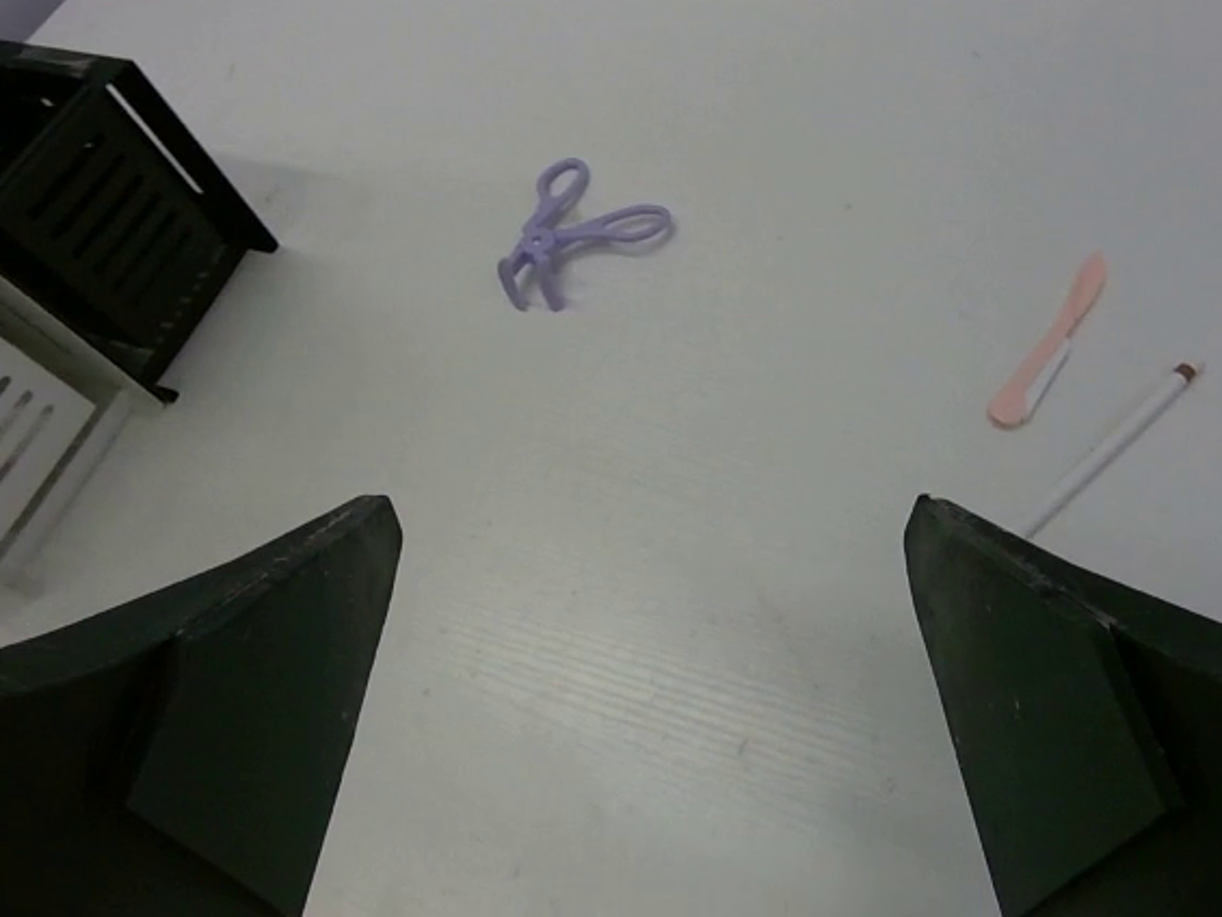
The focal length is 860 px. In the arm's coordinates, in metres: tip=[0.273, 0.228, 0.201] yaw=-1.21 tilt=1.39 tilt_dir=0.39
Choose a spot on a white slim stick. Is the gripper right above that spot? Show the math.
White slim stick: at (1179, 379)
Going straight down, the gripper lands at: (731, 719)
Offset right in the picture ≈ 0.196 m
Offset up in the picture ≈ 0.130 m
Picture right, in the arm's axes = (cos(yaw), sin(yaw)) = (cos(-1.21), sin(-1.21)) = (0.353, -0.936)
Picture up, in the arm's axes = (-sin(yaw), cos(yaw)) = (0.936, 0.353)
Move = offset right × picture right + offset up × picture up = 0.196 × (0.353, -0.936) + 0.130 × (0.936, 0.353) = (0.191, -0.138) m
Target = tip + move = (0.273, 0.228) + (0.191, -0.138) = (0.464, 0.090) m
Length of the move = √(0.191² + (-0.138)²) = 0.236 m
Lined up (within 0.02 m)? 0.236 ≥ 0.02, so no
